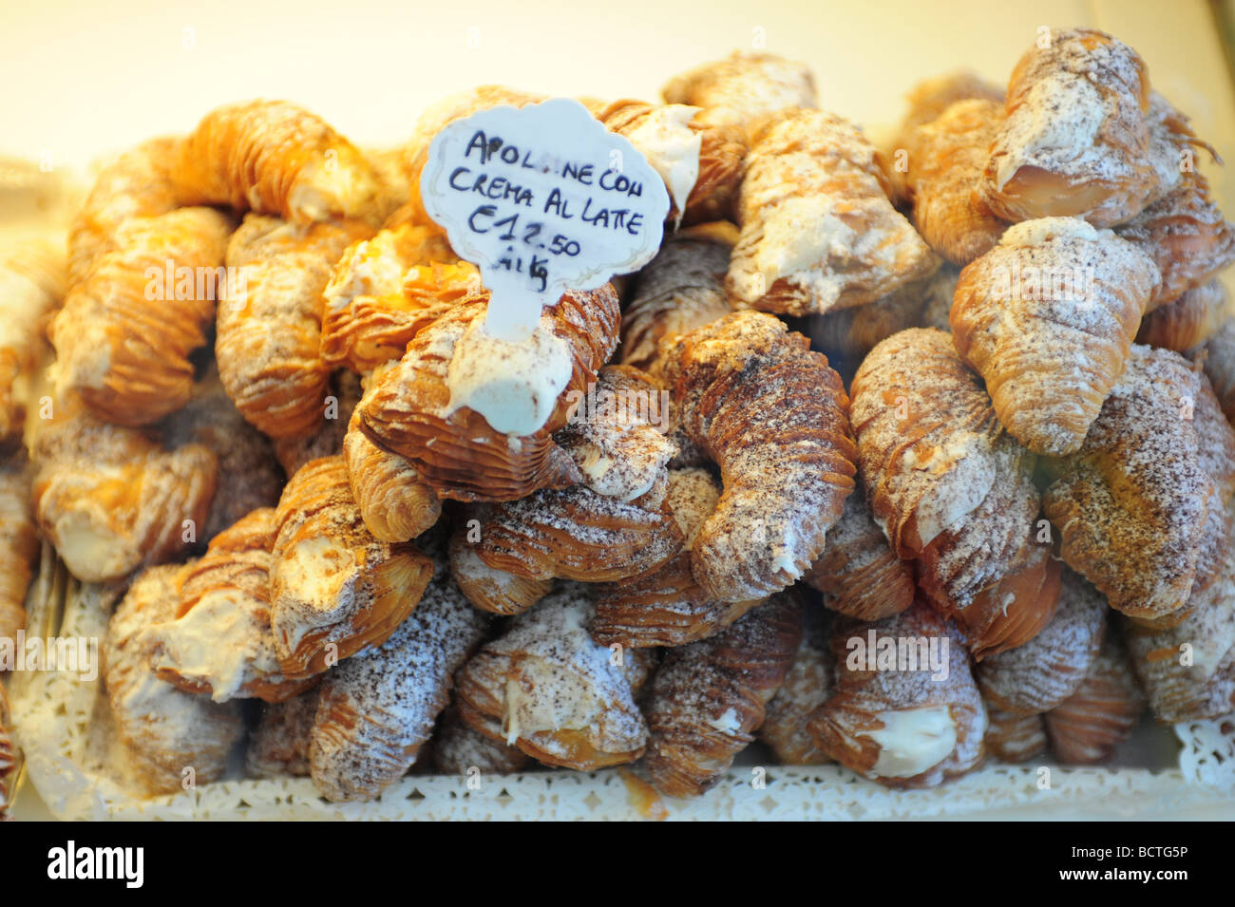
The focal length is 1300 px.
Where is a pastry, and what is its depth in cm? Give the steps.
Location: (952, 489)
Endpoints: (888, 338), (1019, 644)
Size in the image = √((1019 - 888)² + (644 - 338)²) = 333 px
Actual size ≈ 10.8 cm
Distance = focal length · actual size / size in the image = 1300 · 10.8 / 333 = 42.2 cm
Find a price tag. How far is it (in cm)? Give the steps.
Location: (541, 206)
Endpoints: (423, 174), (659, 238)
Size in the image = √((659 - 423)² + (238 - 174)²) = 245 px
Actual size ≈ 6.9 cm
Distance = focal length · actual size / size in the image = 1300 · 6.9 / 245 = 36.6 cm
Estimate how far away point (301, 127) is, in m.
0.471
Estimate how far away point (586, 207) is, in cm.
36.9
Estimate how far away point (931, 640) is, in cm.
44.8
